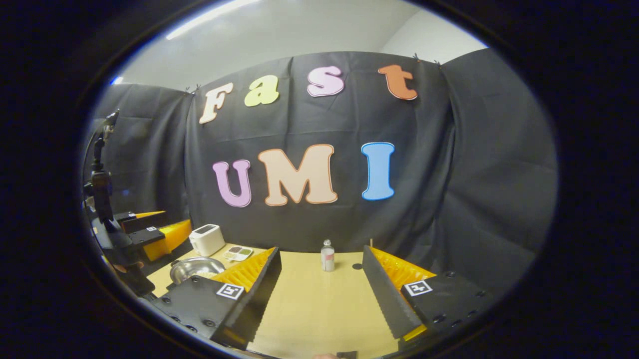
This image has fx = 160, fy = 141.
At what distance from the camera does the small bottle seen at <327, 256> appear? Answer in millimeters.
Looks like 645 mm.
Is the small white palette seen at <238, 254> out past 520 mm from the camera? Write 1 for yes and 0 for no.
1
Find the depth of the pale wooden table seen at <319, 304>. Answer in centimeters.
That's 43.6 cm.
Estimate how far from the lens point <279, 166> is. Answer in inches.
I'd estimate 29.8 in.
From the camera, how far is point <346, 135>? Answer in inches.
Depth: 28.8 in.
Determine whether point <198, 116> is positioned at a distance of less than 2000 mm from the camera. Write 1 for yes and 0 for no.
1
